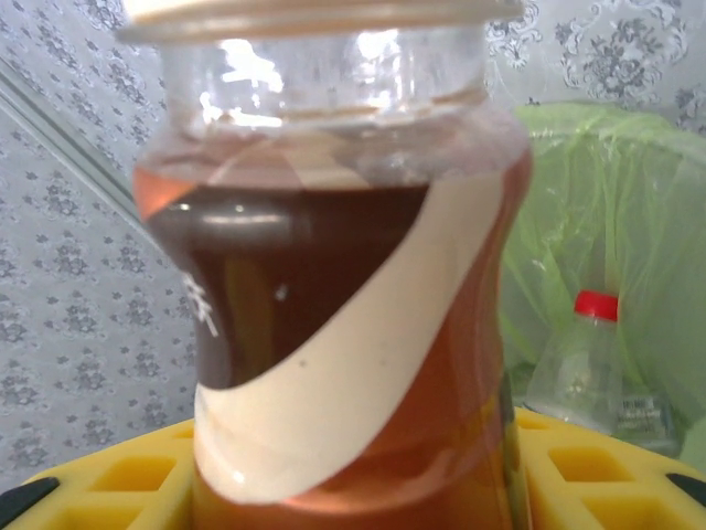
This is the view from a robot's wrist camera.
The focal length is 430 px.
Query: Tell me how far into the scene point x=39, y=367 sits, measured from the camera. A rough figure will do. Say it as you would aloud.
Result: fifty-nine centimetres
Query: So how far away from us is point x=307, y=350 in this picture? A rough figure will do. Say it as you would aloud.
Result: five centimetres
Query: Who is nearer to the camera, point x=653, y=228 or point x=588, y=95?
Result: point x=653, y=228
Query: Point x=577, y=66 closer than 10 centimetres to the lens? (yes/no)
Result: no
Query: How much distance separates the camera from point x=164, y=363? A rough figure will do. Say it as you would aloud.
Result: seventy-three centimetres
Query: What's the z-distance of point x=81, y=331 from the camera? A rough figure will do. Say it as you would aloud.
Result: sixty-three centimetres
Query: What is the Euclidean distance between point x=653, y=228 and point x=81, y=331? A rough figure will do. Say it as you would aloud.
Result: seventy centimetres
